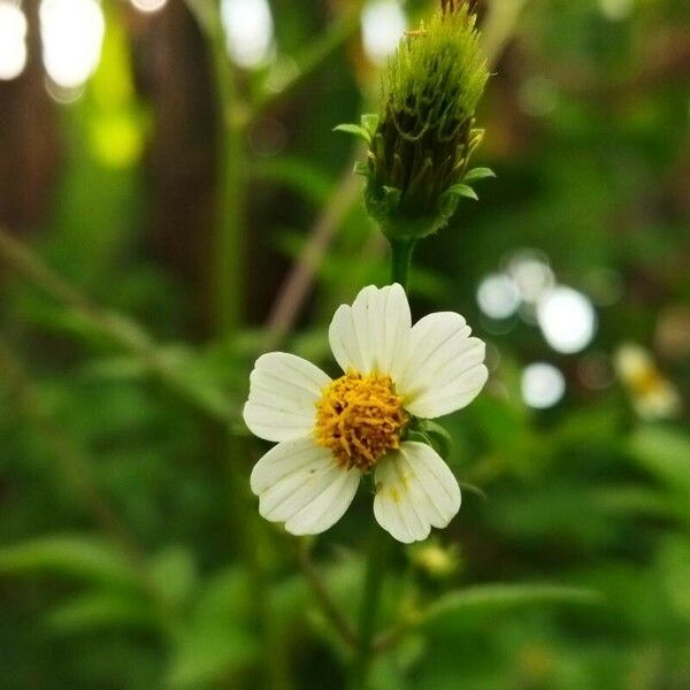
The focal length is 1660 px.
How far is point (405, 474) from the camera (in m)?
0.180
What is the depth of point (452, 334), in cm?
17.8
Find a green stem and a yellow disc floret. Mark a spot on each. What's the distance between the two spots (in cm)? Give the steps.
Green stem: pixel (369, 607), depth ≈ 19.4 cm
Yellow disc floret: pixel (359, 419), depth ≈ 18.1 cm
Difference across the image ≈ 2.3 cm
Depth difference = 19.4 − 18.1 = 1.3 cm
Total distance = √(difference across the image² + depth difference²) = √(2.3² + 1.3²) = 2.6 cm
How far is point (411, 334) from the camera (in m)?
0.180
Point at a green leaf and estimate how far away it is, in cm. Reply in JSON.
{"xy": [508, 598], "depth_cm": 21.0}
